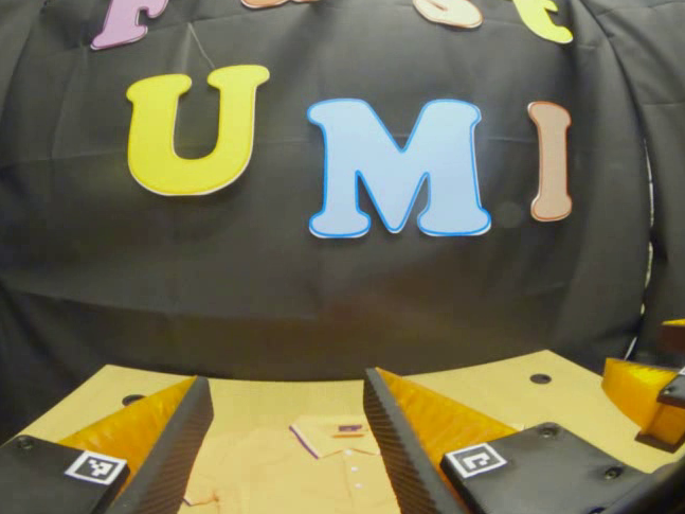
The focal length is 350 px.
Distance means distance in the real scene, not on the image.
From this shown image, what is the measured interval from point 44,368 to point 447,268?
3.766 ft

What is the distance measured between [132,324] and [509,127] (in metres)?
1.088

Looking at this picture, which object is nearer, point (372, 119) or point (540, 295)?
point (372, 119)

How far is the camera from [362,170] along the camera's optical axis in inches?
27.66

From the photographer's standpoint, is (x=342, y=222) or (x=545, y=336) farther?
(x=545, y=336)

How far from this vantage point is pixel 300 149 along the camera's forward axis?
0.706 meters

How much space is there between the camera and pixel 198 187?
0.699m

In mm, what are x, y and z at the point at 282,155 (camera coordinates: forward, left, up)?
(702, 128, 253)

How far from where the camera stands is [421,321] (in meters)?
0.758

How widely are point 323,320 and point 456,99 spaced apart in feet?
2.202

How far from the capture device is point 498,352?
80.7 centimetres

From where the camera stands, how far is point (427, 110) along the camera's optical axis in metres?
0.700

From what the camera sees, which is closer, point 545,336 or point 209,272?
point 209,272

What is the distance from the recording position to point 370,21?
676 millimetres

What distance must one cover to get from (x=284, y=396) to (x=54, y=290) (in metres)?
0.666

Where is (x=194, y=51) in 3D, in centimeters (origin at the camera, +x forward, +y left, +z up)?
(67.3, 36.9, 61.4)

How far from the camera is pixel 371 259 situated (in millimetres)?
727

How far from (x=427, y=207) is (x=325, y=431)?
1.804 feet

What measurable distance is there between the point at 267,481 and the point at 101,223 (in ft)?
2.381

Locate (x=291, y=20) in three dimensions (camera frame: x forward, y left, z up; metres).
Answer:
(0.679, 0.103, 0.700)

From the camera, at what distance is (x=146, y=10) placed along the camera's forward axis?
2.172 feet
